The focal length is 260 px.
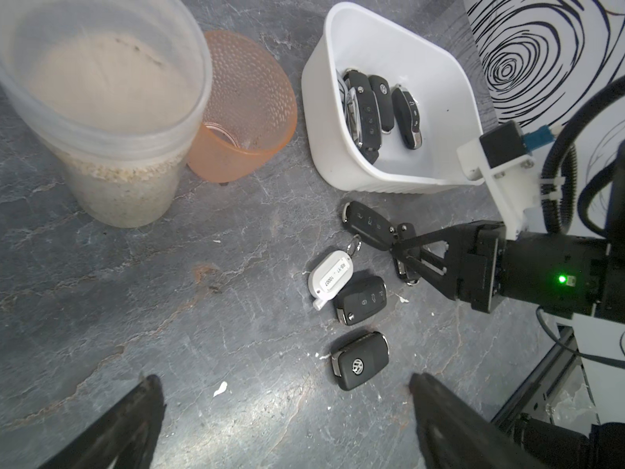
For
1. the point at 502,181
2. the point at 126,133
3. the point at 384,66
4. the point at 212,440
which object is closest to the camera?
the point at 126,133

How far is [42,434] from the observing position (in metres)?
0.13

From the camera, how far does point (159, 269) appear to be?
0.18 metres

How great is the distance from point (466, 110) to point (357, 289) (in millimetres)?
283

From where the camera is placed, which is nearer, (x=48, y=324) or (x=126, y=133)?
(x=126, y=133)

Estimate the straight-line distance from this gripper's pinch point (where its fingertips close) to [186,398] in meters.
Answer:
0.13

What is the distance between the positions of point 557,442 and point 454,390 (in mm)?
144

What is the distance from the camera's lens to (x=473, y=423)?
7.2 centimetres

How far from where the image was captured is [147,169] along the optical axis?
0.10 meters

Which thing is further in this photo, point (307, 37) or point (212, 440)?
point (307, 37)

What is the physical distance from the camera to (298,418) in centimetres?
22.1

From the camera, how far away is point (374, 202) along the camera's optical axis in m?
0.32

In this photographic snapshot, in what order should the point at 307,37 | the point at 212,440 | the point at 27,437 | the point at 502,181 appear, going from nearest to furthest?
1. the point at 27,437
2. the point at 212,440
3. the point at 502,181
4. the point at 307,37

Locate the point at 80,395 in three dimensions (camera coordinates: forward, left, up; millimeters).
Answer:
(143, 140, -91)

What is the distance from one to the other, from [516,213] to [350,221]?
14.1cm

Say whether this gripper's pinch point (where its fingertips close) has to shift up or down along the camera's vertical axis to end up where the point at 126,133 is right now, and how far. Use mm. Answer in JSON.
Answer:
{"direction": "up", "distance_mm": 81}

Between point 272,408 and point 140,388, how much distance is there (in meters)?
0.16

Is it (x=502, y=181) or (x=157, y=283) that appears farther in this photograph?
(x=502, y=181)

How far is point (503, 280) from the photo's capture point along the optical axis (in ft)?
0.80

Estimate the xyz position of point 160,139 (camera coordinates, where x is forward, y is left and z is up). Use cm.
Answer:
(8.4, 5.2, 3.0)

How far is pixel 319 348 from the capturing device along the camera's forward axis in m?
0.24

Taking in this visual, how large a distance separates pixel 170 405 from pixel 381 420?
20.5 centimetres

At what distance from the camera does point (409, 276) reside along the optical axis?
12.49 inches

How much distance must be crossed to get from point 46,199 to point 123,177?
0.10 metres

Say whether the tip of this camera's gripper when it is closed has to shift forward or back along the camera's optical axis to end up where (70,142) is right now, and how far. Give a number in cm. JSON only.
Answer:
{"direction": "back", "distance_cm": 1.9}

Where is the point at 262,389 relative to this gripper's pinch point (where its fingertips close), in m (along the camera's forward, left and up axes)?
(0.113, 0.031, -0.065)

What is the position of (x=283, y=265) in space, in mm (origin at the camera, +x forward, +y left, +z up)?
(238, 28, -27)
